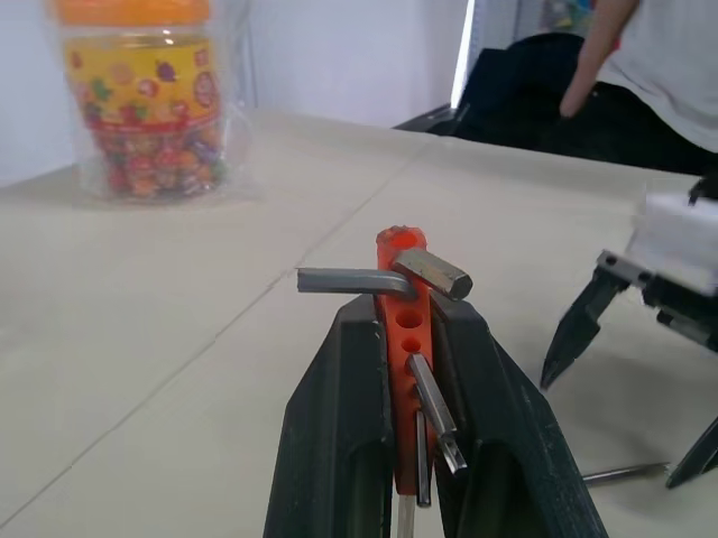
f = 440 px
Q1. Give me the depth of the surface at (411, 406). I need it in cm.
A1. Its depth is about 7.0 cm.

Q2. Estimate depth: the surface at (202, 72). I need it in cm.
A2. Somewhere near 42.1 cm.

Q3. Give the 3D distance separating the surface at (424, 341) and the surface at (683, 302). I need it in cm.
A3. It's about 18.0 cm.

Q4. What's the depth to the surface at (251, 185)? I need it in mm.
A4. About 495 mm.

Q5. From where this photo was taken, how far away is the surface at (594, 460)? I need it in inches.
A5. Its depth is about 8.6 in.

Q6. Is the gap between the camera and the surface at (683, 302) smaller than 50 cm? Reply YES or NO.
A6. YES

